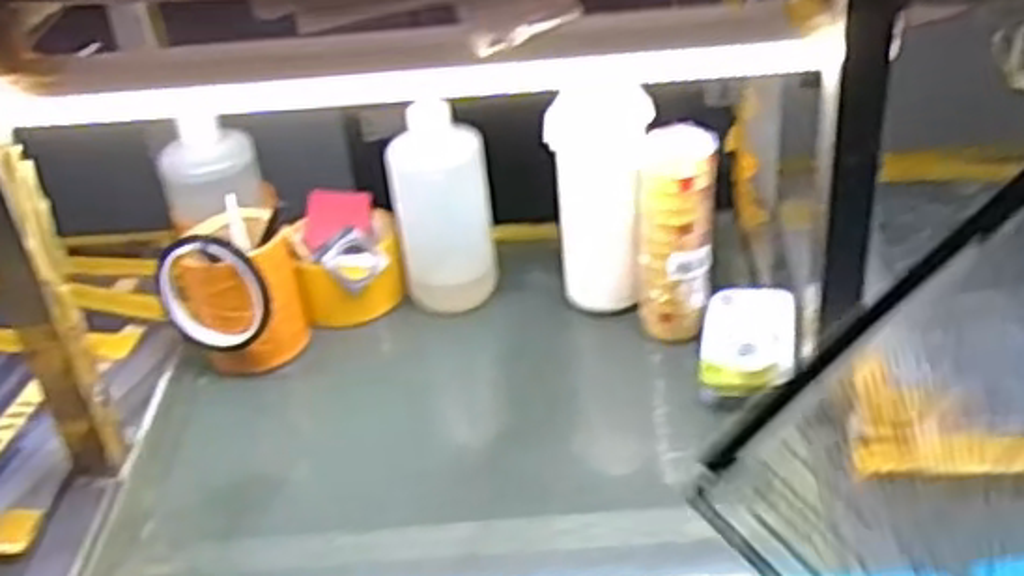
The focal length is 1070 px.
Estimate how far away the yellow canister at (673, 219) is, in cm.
77.8
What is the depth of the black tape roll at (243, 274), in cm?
78.3
